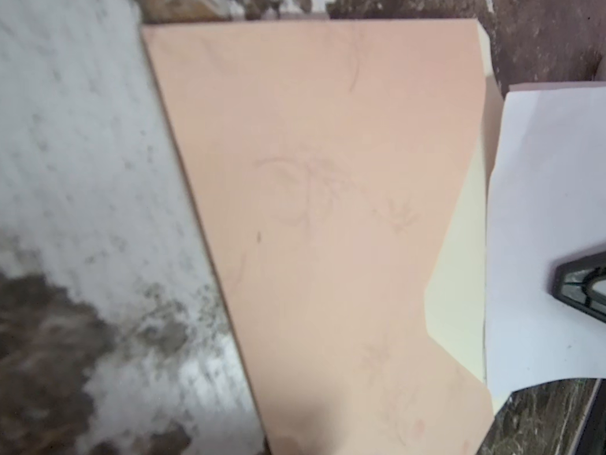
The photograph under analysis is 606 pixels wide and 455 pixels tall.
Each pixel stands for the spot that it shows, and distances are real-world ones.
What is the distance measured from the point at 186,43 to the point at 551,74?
0.218 meters

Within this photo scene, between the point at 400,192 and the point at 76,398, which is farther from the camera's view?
the point at 400,192

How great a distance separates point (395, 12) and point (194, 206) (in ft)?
0.273

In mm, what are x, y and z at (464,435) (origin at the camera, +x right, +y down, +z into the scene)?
(68, 82, 152)

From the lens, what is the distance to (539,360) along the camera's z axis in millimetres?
175

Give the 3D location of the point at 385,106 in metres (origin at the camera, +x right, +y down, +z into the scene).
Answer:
(0.024, -0.032, 0.111)

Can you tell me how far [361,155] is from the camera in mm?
105

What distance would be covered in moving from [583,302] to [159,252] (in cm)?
17.7

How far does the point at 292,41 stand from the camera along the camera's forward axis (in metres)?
0.090

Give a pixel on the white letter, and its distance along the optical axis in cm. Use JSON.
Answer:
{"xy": [597, 182], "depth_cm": 14.9}

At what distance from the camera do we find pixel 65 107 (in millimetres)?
63

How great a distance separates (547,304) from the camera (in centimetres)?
16.7

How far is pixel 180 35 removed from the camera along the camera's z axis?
7.4 cm

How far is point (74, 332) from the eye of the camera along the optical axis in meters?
0.064

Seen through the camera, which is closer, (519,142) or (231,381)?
(231,381)

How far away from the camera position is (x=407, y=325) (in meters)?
0.121

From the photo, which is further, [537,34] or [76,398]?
[537,34]

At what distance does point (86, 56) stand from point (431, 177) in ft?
0.326
